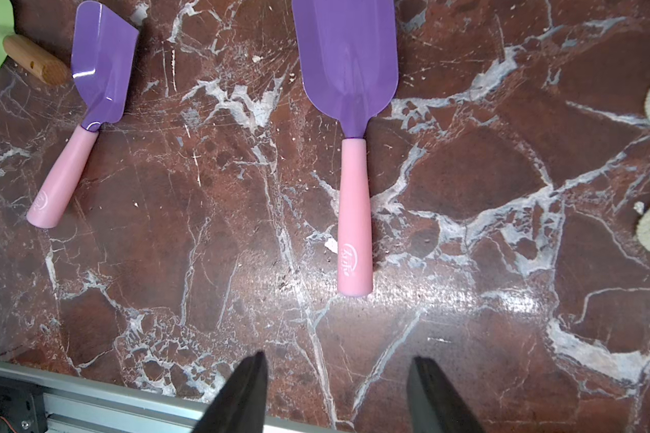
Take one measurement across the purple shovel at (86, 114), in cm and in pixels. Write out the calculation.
True size ≈ 18.4 cm
Endpoints: (62, 213), (112, 11)
Size in pixels = √((112 − 62)² + (213 − 11)²) = 208 px
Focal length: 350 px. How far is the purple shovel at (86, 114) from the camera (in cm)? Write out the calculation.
Distance = focal length × true size ÷ size in pixels = 350 × 18.4 ÷ 208 = 31.0 cm
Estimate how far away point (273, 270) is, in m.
0.291
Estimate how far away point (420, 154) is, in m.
0.246
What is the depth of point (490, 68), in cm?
22.6
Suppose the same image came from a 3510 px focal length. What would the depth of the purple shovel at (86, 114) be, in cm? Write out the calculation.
Distance = focal length × true size ÷ size in pixels = 3510 × 18.4 ÷ 208 = 310.5 cm
